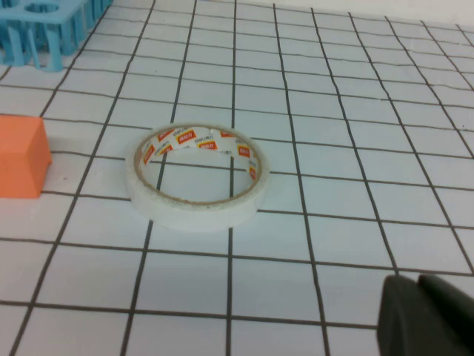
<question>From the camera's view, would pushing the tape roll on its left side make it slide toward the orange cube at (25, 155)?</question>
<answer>no</answer>
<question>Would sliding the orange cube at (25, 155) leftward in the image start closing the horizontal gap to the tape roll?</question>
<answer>no</answer>
